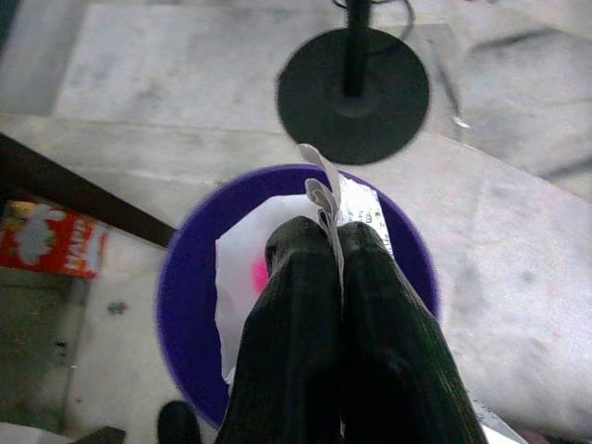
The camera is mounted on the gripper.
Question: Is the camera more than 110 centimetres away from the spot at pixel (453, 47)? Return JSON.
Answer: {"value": false}

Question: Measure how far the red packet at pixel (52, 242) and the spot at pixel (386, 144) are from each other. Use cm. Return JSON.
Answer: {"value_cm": 57.0}

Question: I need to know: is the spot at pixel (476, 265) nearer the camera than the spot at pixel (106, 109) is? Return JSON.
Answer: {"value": true}

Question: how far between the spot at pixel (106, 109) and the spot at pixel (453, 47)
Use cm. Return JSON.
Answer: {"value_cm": 68.5}

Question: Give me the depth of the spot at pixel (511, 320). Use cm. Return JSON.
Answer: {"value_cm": 60.5}

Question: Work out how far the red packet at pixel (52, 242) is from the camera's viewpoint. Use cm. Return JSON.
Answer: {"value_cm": 59.8}

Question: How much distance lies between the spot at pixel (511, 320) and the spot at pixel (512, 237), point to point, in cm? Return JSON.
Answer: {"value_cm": 13.6}

